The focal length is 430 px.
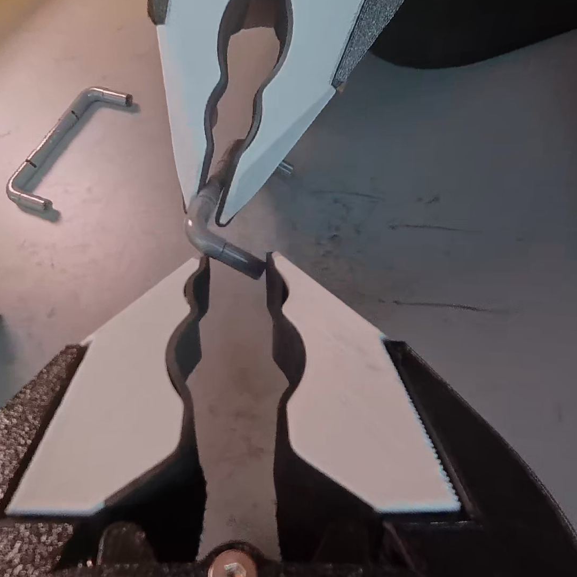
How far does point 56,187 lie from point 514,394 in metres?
0.234

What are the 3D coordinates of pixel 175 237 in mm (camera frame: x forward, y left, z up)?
(203, 55, 23)

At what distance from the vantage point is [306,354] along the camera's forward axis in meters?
0.094

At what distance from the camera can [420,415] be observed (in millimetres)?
81

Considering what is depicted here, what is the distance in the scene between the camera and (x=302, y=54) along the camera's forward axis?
0.153 m

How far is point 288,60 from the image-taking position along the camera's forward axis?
15.3cm

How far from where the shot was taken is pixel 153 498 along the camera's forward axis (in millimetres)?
64

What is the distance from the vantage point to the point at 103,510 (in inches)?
2.34

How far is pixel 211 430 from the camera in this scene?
0.527 feet

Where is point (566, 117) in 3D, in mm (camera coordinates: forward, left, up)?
(219, -128, 78)

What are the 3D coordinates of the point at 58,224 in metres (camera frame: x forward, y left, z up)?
(0.211, 0.118, 0.032)

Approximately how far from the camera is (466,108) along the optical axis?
0.742 feet

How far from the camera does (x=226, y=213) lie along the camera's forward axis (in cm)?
16.8
